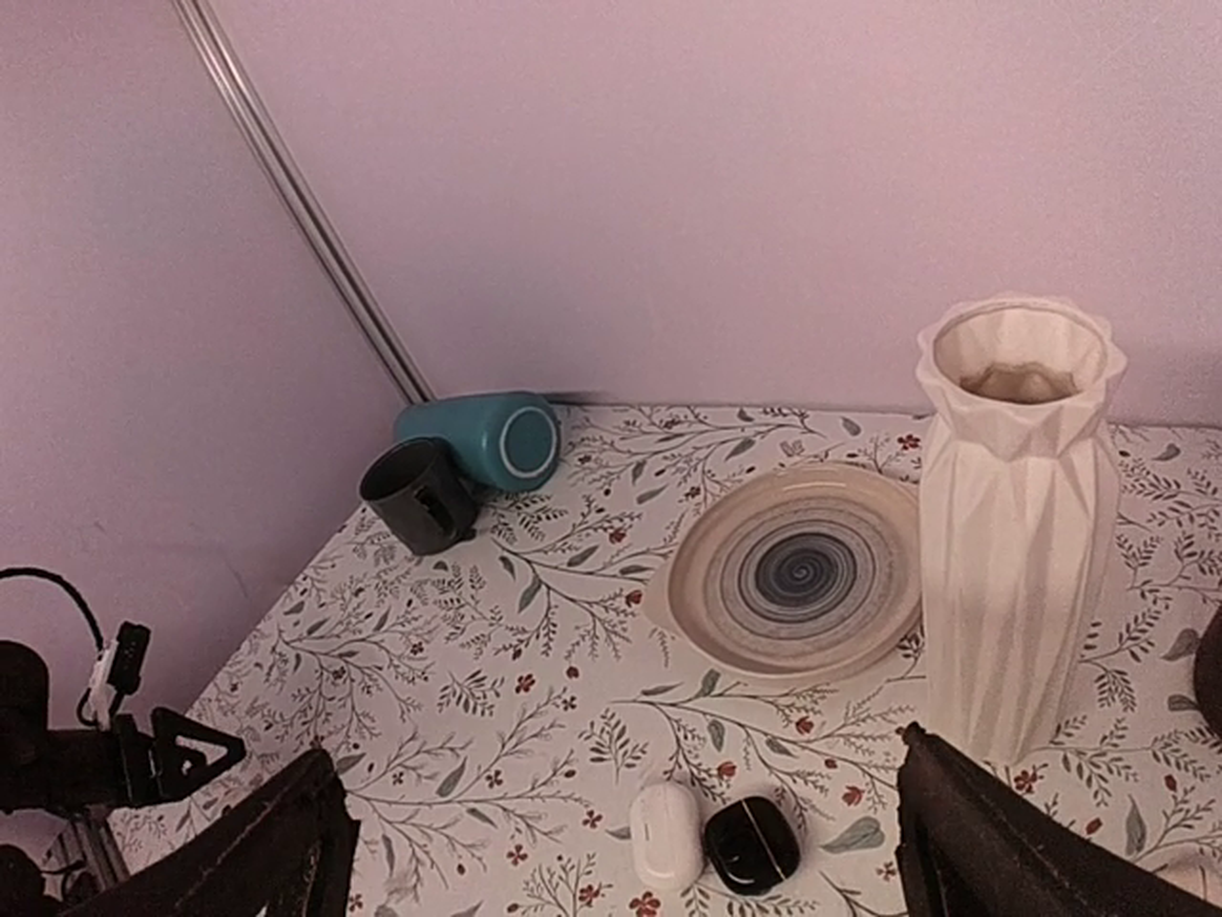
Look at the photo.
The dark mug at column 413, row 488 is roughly 8.3 centimeters across.
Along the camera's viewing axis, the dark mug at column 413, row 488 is 57.4 centimeters out.
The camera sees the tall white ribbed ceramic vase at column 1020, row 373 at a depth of 20.1 centimeters.
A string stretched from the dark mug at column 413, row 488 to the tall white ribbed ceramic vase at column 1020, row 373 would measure 50.0 centimeters.
